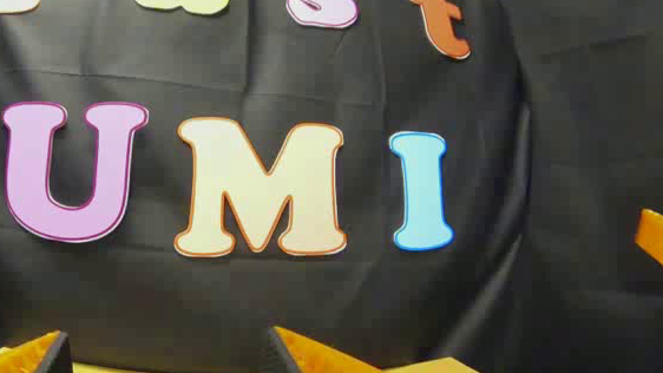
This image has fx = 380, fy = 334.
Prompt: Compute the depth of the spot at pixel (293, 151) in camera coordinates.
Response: ~68.9 centimetres.

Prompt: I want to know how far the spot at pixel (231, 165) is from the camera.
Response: ~64.3 centimetres.

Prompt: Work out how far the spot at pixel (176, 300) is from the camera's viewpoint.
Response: ~60.1 centimetres.

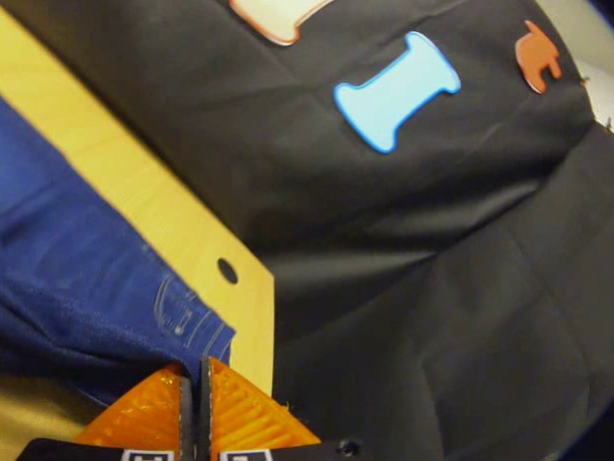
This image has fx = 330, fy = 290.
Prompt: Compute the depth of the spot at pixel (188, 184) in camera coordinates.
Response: ~61.9 centimetres.

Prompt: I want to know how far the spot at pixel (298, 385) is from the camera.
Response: ~82.8 centimetres.

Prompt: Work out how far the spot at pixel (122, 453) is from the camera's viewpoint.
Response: ~5.4 centimetres.

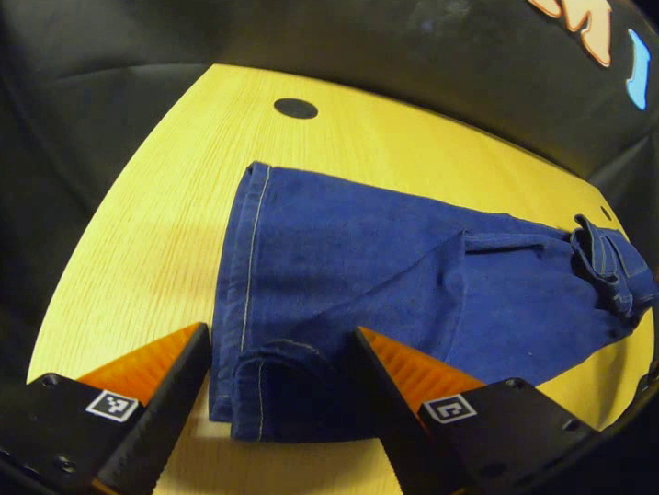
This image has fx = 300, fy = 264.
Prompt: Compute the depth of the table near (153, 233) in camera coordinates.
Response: ~15.5 centimetres.

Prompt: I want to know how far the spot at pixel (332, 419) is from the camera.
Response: ~11.8 centimetres.

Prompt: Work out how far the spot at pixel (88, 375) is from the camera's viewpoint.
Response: ~6.9 centimetres.

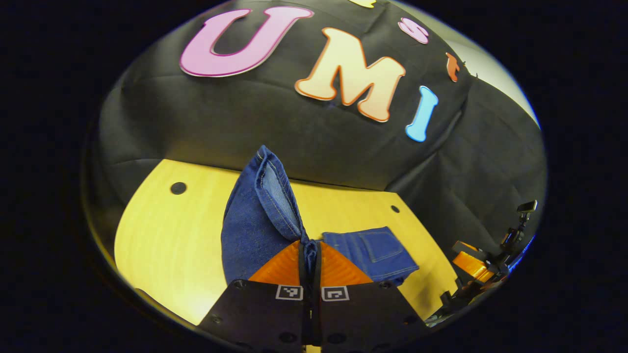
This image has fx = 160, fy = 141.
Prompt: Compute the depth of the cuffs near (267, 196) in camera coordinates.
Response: ~14.0 centimetres.

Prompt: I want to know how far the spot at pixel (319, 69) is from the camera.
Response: ~30.2 centimetres.

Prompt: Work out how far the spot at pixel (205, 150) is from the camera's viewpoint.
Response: ~39.1 centimetres.

